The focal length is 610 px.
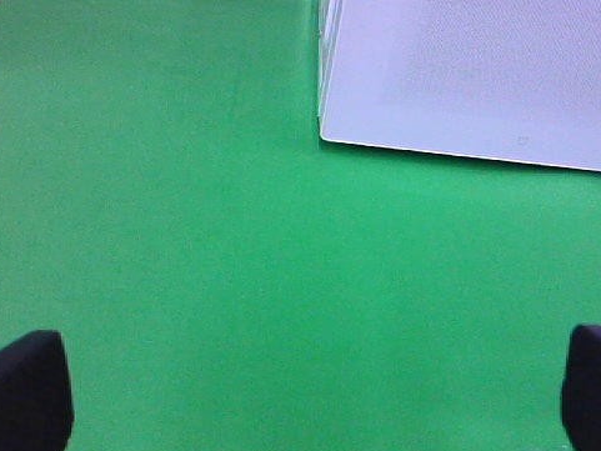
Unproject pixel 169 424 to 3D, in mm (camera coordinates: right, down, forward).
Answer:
(-78, 118, 375)

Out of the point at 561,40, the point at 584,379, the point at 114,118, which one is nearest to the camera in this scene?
the point at 584,379

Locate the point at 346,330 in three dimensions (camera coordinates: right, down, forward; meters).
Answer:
(0.032, 0.072, 0.424)

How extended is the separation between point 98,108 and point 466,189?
332 millimetres

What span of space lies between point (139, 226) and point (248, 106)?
166 mm

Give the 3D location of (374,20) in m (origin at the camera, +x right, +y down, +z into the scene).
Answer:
(0.053, -0.148, 0.443)

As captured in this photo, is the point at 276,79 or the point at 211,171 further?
the point at 276,79

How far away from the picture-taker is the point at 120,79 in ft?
1.914

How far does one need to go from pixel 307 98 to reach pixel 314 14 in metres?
0.150

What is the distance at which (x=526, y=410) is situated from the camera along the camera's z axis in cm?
39.5

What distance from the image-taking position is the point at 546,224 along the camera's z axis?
50.3 centimetres

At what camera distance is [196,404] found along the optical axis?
384 mm

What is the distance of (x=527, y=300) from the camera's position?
0.452m

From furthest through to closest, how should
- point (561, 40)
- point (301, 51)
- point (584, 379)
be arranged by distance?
point (301, 51), point (561, 40), point (584, 379)

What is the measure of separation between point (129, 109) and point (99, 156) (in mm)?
64

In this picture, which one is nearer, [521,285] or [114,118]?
[521,285]

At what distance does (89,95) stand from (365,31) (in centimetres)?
26.6

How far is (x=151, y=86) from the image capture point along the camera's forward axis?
58.0cm

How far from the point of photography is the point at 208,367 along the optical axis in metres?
0.400

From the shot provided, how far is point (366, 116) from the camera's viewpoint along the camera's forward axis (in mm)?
509

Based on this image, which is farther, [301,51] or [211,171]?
[301,51]

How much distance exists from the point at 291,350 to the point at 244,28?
384mm

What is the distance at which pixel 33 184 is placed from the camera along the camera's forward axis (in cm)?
49.0
